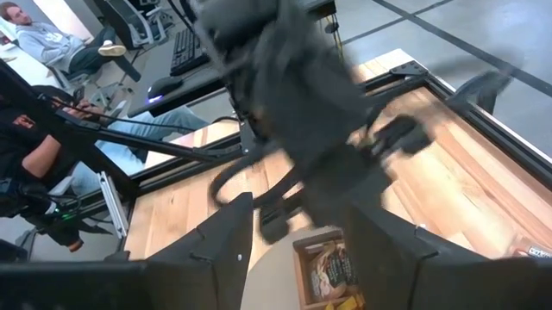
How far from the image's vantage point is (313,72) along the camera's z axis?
0.163 metres

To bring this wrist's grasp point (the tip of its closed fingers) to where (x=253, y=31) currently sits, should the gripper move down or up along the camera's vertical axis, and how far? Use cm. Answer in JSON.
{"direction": "up", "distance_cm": 11.2}

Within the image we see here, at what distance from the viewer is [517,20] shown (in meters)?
1.996

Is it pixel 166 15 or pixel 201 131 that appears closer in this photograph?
pixel 201 131

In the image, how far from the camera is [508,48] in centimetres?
183.0

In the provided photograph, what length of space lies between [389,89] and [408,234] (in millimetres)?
619

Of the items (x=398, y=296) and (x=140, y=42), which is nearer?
(x=398, y=296)

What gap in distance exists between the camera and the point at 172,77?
2.978 feet

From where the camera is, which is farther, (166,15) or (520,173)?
(166,15)

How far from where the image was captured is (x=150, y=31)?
344.9 cm

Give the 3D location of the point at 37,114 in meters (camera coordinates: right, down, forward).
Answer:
(-0.434, -0.076, 0.508)

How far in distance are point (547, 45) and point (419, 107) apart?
1917mm

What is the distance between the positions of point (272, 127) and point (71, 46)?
3.803 meters

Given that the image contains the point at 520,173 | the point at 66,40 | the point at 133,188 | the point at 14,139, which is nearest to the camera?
the point at 520,173

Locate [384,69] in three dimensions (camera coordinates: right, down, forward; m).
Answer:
(0.276, -0.218, 0.694)

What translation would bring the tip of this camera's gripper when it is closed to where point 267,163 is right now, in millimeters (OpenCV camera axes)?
(-23, -4, 503)

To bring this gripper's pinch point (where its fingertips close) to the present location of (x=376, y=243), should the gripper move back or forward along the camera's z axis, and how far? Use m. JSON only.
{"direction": "back", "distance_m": 0.031}

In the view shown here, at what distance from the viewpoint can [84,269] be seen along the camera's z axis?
3.4cm

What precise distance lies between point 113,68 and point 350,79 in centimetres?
395.8

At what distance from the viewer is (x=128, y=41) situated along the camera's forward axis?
346.9cm

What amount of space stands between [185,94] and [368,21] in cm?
254.9

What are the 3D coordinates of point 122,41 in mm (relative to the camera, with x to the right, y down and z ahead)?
(-1895, -1437, 3466)

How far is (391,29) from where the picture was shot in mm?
2516

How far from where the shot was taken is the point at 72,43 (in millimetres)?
3063

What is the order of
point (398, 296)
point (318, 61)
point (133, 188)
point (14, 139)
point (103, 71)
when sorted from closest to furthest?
point (398, 296) → point (318, 61) → point (133, 188) → point (14, 139) → point (103, 71)

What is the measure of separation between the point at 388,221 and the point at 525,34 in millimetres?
2582

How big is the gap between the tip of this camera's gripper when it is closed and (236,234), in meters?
0.041
